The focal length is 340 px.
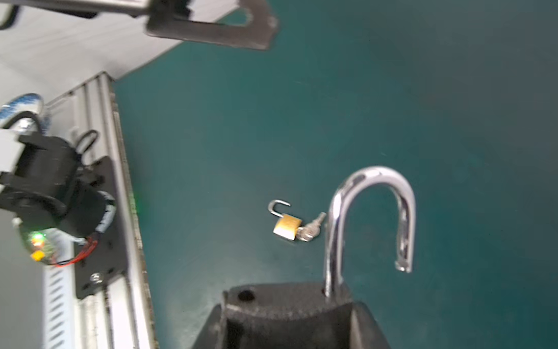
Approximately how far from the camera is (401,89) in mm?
458

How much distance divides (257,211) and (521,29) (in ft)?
1.394

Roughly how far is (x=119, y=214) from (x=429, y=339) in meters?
0.413

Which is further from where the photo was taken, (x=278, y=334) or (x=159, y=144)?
(x=159, y=144)

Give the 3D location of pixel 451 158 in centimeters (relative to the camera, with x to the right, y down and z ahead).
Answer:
(20.2, -1.9, 39.6)

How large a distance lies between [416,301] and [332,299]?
29.3cm

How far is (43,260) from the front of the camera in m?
0.484

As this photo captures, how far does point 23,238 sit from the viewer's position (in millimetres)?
508

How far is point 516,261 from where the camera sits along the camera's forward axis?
1.094 ft

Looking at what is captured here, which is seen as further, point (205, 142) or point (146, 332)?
point (205, 142)

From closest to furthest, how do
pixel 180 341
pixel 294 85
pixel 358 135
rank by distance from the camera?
pixel 180 341 → pixel 358 135 → pixel 294 85

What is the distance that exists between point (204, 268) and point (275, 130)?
0.194 m

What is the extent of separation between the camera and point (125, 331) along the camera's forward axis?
42.9 cm

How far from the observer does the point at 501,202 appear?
0.360m

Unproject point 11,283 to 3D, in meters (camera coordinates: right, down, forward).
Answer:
(-0.369, 0.137, 0.512)

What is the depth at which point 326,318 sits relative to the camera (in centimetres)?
8.9

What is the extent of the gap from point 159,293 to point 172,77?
356 millimetres

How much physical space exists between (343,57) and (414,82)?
11.9cm

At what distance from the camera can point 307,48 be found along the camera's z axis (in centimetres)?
55.2

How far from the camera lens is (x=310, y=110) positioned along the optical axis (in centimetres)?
49.0

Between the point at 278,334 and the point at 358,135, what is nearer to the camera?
the point at 278,334

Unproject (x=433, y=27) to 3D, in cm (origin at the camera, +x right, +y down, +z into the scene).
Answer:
(23.4, -20.9, 49.0)

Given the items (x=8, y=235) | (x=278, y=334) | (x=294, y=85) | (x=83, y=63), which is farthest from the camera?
(x=83, y=63)
